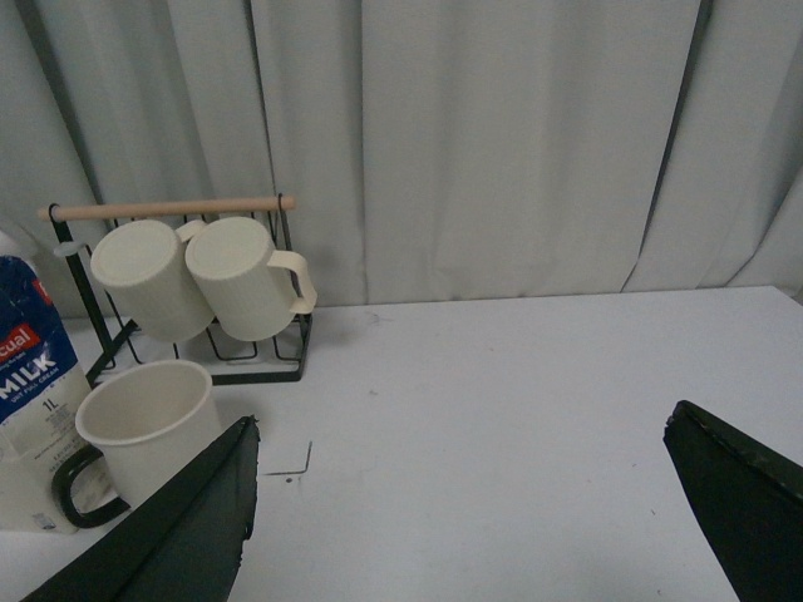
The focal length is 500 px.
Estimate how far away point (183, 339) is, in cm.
49.0
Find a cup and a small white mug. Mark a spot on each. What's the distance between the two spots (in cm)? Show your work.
Cup: at (235, 264), depth ≈ 42.7 cm
Small white mug: at (138, 260), depth ≈ 42.8 cm
Offset in the image plane ≈ 8.4 cm
Depth offset = 42.8 - 42.7 = 0.1 cm
Total distance = √(offset in the image plane² + depth offset²) = √(8.4² + 0.1²) = 8.4 cm
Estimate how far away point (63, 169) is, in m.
0.518
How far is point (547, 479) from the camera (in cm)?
41.1
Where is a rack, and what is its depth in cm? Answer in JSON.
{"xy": [271, 207], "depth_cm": 49.4}
